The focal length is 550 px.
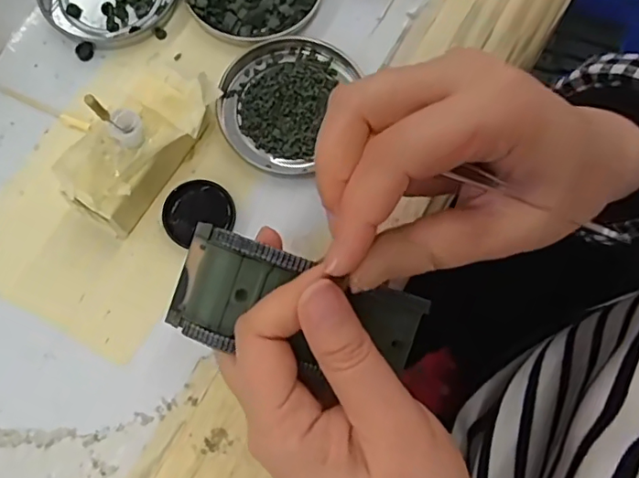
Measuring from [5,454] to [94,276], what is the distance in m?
0.089

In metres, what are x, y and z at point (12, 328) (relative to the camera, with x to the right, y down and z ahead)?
(-0.149, 0.044, 0.253)

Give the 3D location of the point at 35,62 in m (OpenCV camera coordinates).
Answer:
(-0.160, -0.099, 0.293)

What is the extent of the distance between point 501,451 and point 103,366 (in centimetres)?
24.3

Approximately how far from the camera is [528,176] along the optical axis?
0.192 meters

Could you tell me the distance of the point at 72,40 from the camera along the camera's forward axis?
29.4 cm

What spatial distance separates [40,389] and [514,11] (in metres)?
0.322

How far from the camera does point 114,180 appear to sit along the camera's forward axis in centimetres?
24.3

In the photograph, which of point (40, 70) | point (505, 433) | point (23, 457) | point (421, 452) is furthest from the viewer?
point (505, 433)

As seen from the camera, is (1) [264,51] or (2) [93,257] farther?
(1) [264,51]

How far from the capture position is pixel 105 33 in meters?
0.298

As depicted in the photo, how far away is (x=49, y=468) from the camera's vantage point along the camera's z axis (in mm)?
240

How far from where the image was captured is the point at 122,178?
241 mm

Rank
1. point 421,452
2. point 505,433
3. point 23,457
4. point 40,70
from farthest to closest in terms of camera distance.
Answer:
point 505,433 → point 40,70 → point 23,457 → point 421,452

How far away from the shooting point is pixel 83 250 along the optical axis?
267 mm

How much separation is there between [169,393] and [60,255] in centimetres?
8.8

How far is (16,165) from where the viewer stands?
27.6 centimetres

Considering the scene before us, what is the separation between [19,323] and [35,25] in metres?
0.170

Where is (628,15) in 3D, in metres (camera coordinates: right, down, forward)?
(0.591, -0.432, 1.127)

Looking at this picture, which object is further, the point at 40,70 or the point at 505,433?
the point at 505,433

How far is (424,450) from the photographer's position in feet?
0.606

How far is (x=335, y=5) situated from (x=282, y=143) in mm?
91

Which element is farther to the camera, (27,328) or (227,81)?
(227,81)
